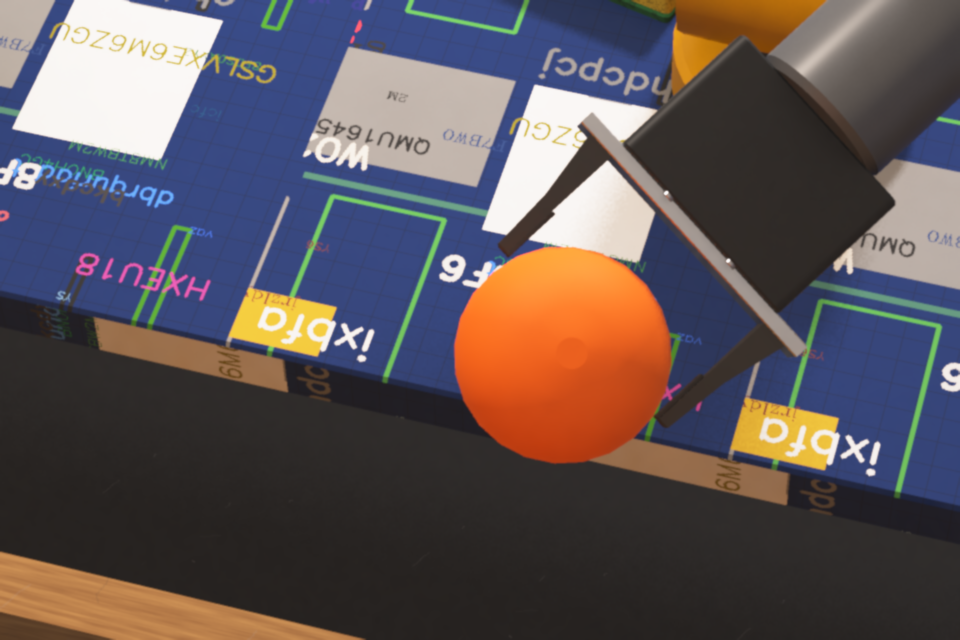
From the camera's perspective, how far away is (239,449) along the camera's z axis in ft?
7.619

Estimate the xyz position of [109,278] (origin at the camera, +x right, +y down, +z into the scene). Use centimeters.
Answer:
(-17.7, -2.0, 152.0)

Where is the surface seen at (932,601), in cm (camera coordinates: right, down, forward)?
(31.8, 19.8, 223.4)

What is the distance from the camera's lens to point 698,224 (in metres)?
1.175

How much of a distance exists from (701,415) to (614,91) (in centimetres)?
20.1

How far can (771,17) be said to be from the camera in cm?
148.1

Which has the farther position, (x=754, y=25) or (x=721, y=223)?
(x=754, y=25)

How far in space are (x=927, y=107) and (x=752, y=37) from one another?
33.0cm

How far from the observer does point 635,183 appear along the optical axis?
46.44 inches

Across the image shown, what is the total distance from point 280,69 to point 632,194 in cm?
19.3

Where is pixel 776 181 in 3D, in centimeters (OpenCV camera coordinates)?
(11.0, -5.1, 117.7)

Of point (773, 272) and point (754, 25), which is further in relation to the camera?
point (754, 25)

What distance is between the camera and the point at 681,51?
155.4cm

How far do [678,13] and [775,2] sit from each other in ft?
0.164

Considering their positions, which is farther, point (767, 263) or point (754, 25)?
point (754, 25)

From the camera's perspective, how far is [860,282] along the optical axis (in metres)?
1.511

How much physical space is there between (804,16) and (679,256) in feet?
0.433

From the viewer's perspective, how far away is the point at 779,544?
2.265 m

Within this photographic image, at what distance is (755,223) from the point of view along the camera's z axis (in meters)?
1.176

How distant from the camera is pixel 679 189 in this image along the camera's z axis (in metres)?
1.174

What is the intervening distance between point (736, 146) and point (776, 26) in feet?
1.045
